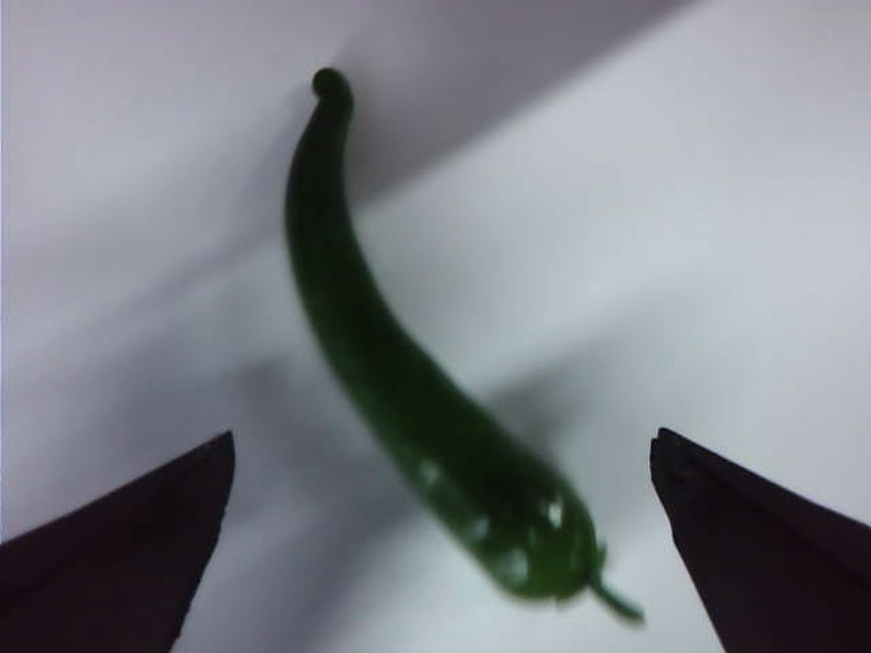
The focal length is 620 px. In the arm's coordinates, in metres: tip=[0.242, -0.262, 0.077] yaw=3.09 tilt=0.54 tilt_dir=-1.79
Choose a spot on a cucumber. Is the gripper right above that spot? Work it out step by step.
Cucumber: pixel (423, 395)
Spot straight below the gripper: (435, 449)
Error right in the picture: about -0.004 m
Error up in the picture: about 0.014 m
Picture right, in the arm's axes = (cos(yaw), sin(yaw)) = (cos(3.09), sin(3.09)) = (-0.999, 0.052)
Picture up, in the arm's axes = (-sin(yaw), cos(yaw)) = (-0.052, -0.999)
Move = error right * picture right + error up * picture up = -0.004 * (-0.999, 0.052) + 0.014 * (-0.052, -0.999) = (0.003, -0.014) m
New position = tip + move = (0.242, -0.262) + (0.003, -0.014) = (0.245, -0.276) m
Distance to move = sqrt(0.003^2 + (-0.014)^2) = 0.014 m
Lined up (within 0.02 m)? 0.014 < 0.02, so yes
